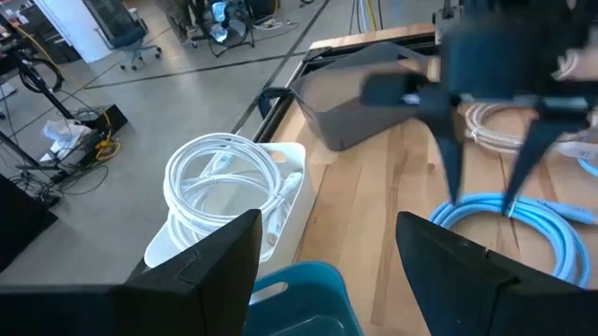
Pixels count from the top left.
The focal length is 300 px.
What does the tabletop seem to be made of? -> The tabletop seems to be made of wood.
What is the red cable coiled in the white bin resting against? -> The cable coiled in the white bin is white, not red, and it rests against the bin's sides.
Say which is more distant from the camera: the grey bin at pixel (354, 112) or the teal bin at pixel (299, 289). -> grey bin
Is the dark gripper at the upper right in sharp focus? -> No, the dark gripper at the upper right looks blurry.
